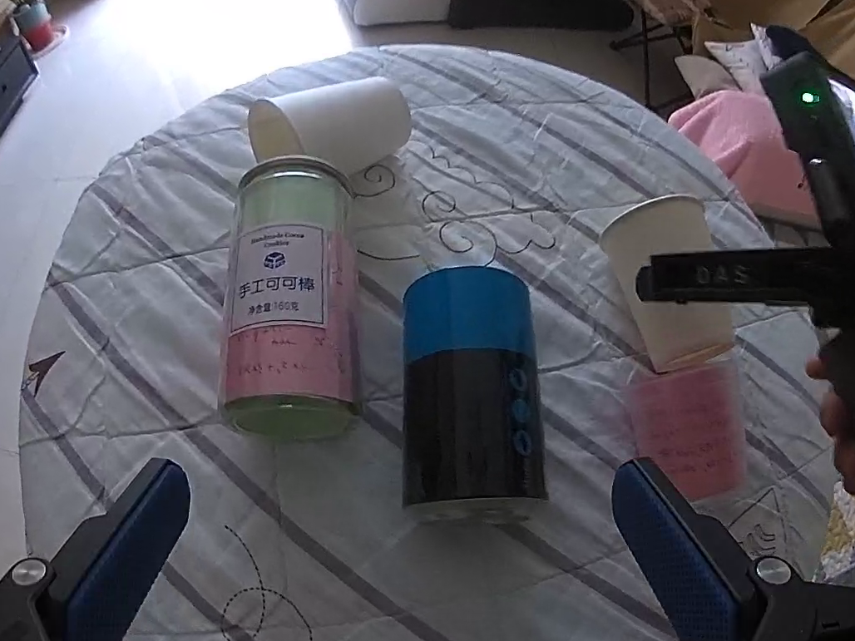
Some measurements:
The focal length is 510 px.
1. Do you know how wide the blue-black can is in centimetres? Leave out the unit.
5.9
2. Looking at this photo, what's the depth of the white paper cup near 350,125 in centimetres? Leave out the unit.
28.8
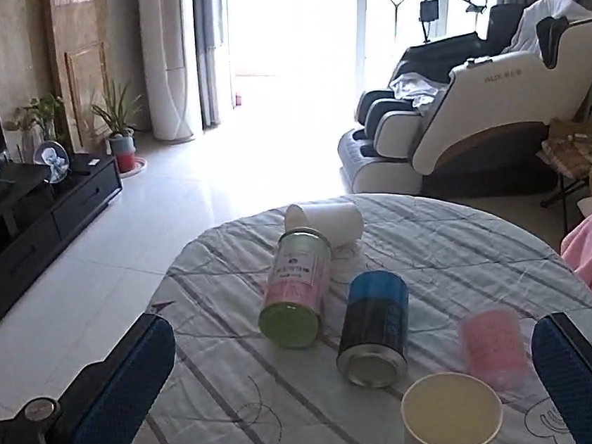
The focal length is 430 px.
3. Do you know how wide the blue-and-black can is in centimetres? Leave out the unit.
6.0
4. Looking at this photo, what's the depth of the blue-and-black can in centimetres? Leave out the unit.
37.0
